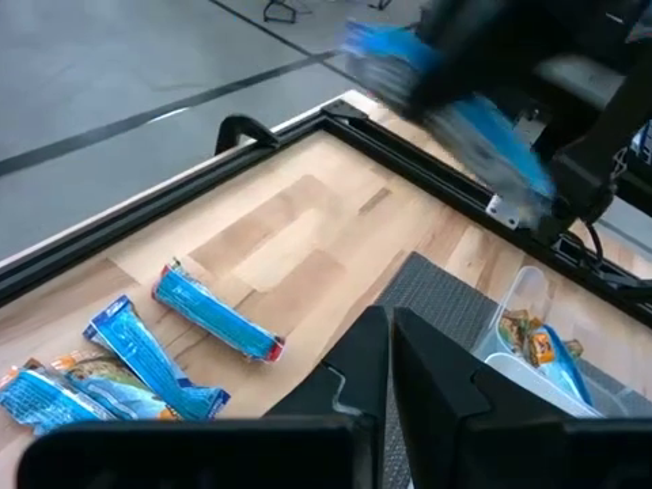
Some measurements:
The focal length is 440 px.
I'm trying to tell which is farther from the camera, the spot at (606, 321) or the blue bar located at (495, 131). the spot at (606, 321)
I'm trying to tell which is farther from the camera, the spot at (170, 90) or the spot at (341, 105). the spot at (170, 90)
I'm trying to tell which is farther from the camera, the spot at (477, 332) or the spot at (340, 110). the spot at (340, 110)
